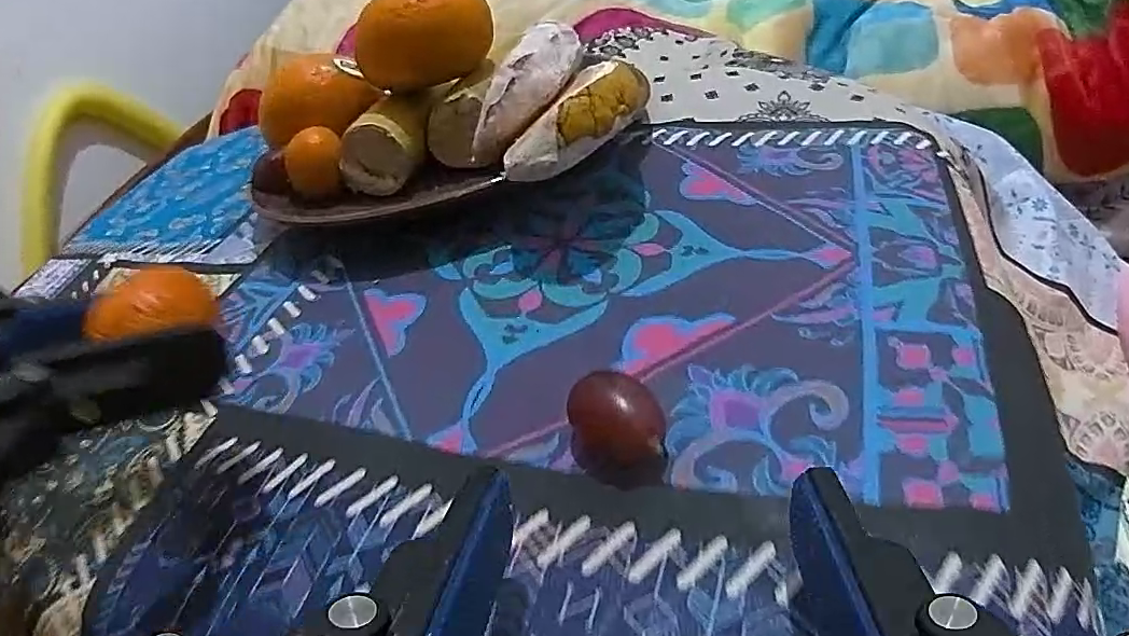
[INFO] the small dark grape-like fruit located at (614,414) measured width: 0.02 meters
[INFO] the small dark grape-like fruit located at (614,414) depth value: 0.15 meters
